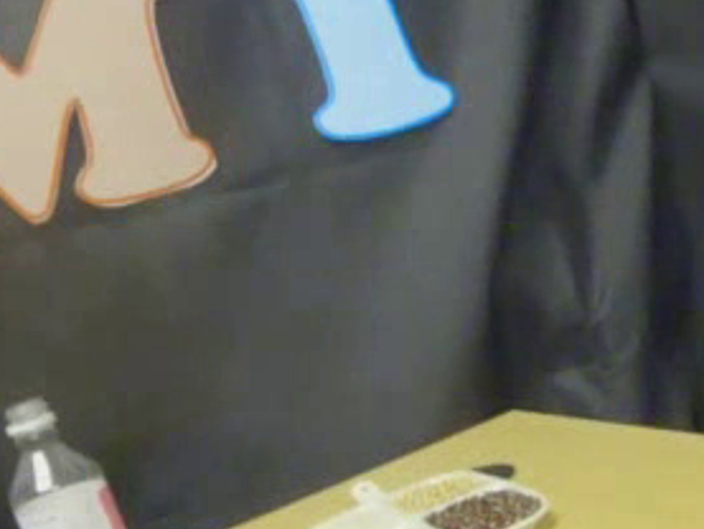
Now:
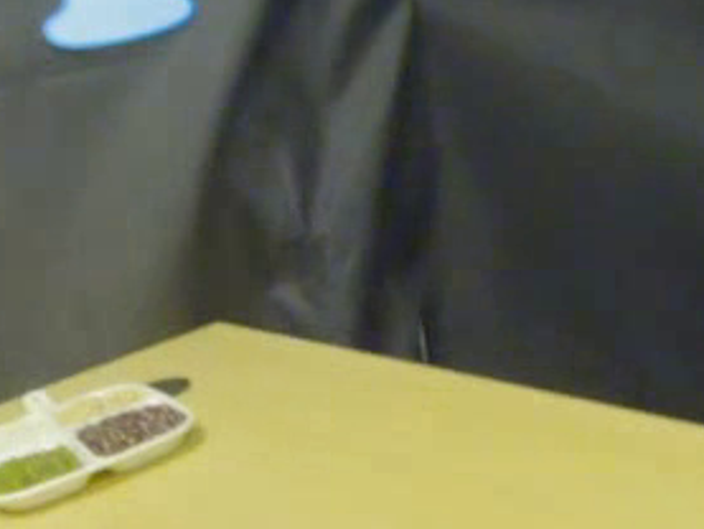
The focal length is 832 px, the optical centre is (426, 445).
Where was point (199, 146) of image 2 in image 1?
[478, 234]
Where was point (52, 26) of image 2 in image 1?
[321, 118]
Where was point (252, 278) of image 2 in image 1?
[536, 365]
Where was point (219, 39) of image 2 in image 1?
[485, 128]
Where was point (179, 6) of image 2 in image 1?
[440, 95]
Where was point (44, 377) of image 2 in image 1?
[358, 466]
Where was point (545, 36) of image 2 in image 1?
out of view
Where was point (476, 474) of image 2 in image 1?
out of view
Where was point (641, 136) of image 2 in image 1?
out of view
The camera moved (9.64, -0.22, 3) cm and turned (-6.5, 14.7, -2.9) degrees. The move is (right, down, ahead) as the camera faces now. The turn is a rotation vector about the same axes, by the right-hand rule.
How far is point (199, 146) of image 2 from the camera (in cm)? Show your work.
Same point in image 1: (478, 234)
Lens distortion: too large to triangulate
Estimated depth ~ 85.9 cm
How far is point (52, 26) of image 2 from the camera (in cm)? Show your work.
Same point in image 1: (321, 118)
Lens distortion: too large to triangulate
Estimated depth ~ 72.2 cm
